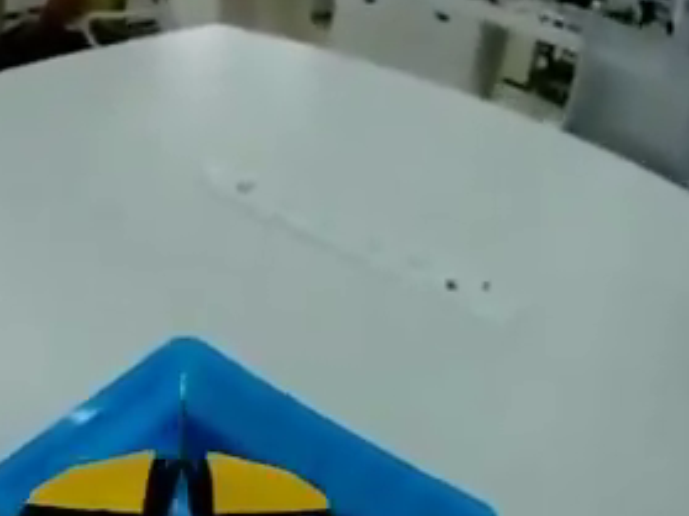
- Distance of point (171,141) from camera < 30 centimetres? Answer yes or no.
- no
- Based on this photo, what's the distance between point (574,423) and point (16,272) in centimetres?
- about 39.1 centimetres
- How much distance separates the camera from point (346,191) in centimetres?
- about 49.7 centimetres
- How far from point (171,141) is point (346,191) in centimetres?
- about 19.0 centimetres
- How much farther than point (574,423) is point (290,67) from the camera in centimetres?
- about 50.3 centimetres
